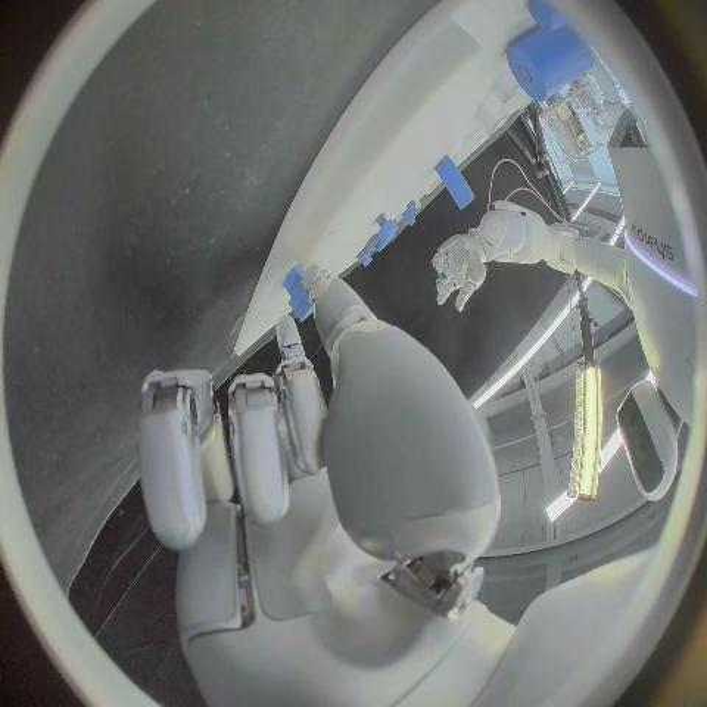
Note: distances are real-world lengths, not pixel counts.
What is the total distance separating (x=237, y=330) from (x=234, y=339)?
13 millimetres

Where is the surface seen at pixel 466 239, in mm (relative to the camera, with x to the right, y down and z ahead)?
(237, -181, 330)

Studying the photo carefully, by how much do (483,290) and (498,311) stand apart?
0.604 ft

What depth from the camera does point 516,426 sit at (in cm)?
226.7

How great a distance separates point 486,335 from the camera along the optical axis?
3.918 ft

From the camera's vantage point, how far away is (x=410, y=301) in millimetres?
1165

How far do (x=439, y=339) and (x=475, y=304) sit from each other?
1.008 feet

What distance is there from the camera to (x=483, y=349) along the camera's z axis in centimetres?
123.9

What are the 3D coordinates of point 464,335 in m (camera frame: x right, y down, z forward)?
(0.798, -0.095, 1.214)

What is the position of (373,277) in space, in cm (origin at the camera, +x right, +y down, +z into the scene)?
(15.2, -35.0, 112.2)

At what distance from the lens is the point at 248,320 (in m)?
0.138

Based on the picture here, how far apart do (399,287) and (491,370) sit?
0.905 meters

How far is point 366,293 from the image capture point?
115.8 cm

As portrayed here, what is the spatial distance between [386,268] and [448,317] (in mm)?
480

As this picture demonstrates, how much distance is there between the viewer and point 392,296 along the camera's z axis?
1162mm

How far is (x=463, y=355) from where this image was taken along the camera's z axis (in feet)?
4.173

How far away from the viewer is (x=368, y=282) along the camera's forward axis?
1.134 metres
